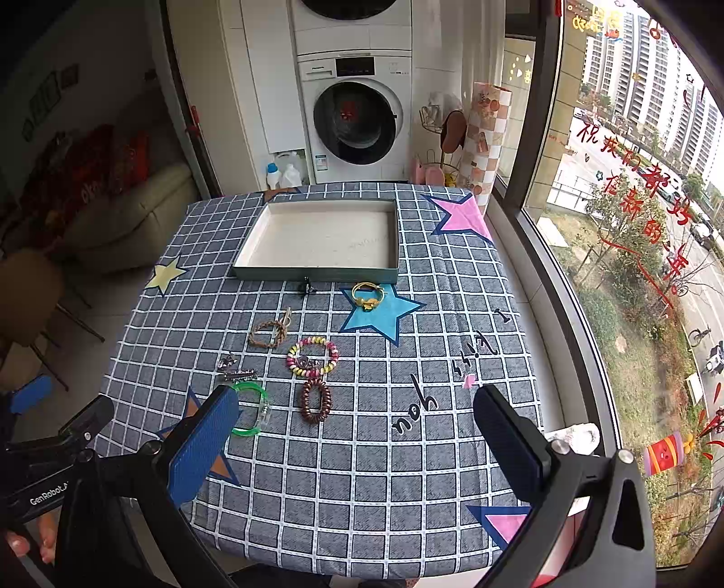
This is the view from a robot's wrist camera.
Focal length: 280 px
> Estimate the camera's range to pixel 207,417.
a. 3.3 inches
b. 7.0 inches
a.
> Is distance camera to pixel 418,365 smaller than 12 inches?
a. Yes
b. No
b.
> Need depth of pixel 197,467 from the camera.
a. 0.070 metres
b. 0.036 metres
a.
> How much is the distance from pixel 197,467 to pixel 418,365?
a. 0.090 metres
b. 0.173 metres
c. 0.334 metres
c.
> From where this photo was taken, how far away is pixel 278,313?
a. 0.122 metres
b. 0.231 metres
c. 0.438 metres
c.
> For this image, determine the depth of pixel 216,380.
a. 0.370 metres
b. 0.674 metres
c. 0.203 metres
a.
